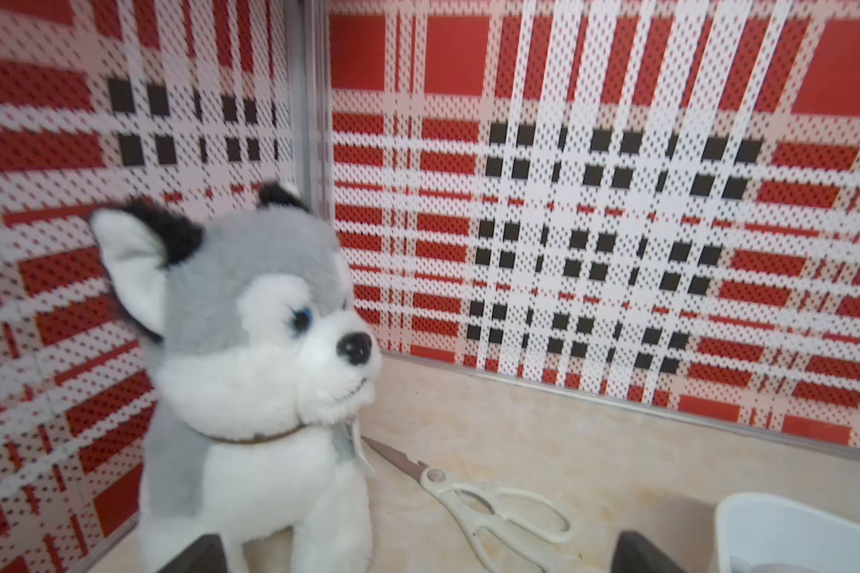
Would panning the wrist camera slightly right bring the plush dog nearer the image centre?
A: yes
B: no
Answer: B
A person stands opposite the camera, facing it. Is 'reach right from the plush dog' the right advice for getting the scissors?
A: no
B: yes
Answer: A
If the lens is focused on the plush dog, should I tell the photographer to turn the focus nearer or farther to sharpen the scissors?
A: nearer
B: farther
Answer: B
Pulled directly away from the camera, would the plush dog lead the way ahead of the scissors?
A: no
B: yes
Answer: A
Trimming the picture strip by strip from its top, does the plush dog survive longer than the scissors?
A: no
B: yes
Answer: A
